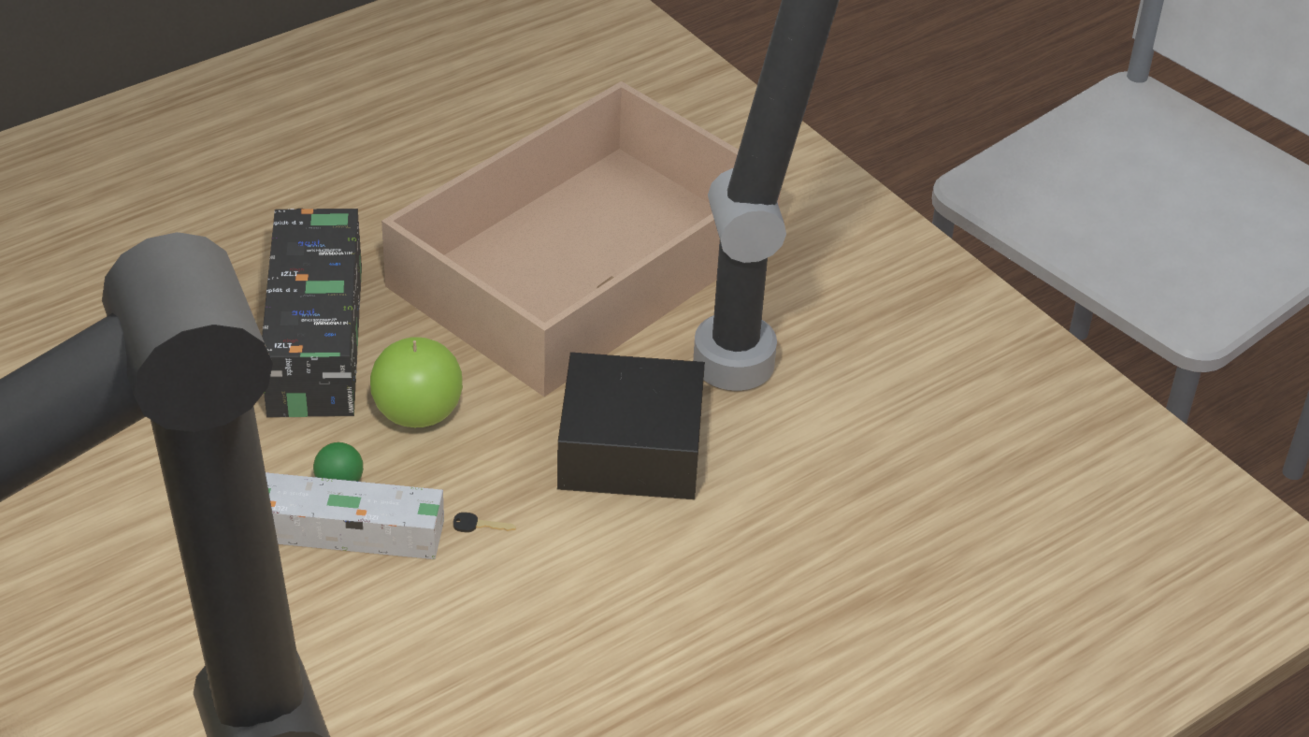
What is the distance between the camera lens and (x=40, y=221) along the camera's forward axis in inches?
78.22

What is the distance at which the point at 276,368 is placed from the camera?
177.3 cm

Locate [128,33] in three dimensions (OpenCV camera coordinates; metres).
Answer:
(-0.508, -0.324, 2.106)

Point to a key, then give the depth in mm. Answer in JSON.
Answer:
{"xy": [473, 523], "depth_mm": 1728}

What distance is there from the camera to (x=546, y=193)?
204.1 centimetres

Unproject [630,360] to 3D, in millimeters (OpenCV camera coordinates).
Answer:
(-20, -7, 1797)

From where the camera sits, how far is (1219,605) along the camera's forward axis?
5.574ft

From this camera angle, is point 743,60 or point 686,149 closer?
point 686,149

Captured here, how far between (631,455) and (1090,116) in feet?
4.330

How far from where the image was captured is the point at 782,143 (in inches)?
66.85

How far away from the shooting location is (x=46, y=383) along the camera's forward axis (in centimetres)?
114.3

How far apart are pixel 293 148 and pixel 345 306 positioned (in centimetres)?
32.4

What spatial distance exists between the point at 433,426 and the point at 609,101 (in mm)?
403

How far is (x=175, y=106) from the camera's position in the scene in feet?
6.967

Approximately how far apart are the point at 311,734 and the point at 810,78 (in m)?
0.634

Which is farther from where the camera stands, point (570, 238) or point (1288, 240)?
point (1288, 240)

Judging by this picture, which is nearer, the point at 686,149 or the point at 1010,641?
the point at 1010,641

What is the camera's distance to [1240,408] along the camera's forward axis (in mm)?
3120
